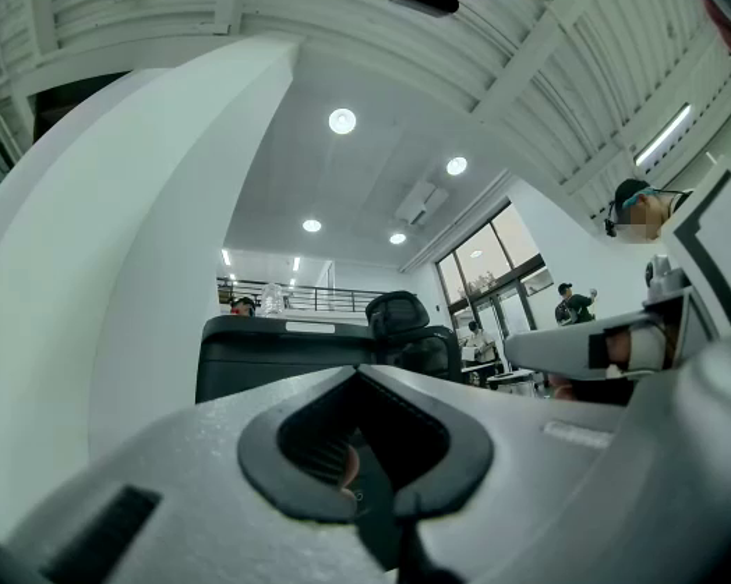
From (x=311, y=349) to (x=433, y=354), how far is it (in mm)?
453

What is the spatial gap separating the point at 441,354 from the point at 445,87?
1.75 metres

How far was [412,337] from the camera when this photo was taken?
30.67 inches

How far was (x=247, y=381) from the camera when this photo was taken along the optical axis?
45.2 centimetres

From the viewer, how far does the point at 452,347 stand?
73.3 cm

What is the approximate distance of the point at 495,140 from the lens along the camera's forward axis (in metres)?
1.48

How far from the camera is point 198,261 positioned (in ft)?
0.98

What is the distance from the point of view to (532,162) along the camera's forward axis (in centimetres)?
170.9

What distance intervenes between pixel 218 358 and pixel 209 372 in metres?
0.04

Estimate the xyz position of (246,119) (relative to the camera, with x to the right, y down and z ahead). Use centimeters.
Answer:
(-30.4, -44.2, 38.5)

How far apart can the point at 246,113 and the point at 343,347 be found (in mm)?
706

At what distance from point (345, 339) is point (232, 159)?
1.853 ft

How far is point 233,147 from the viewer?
0.36m

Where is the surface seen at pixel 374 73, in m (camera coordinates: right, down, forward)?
(0.089, -1.385, 0.931)

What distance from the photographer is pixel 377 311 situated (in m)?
0.87

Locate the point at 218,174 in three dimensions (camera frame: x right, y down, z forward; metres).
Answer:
(-0.290, -0.227, 0.319)

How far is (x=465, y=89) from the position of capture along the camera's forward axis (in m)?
1.15
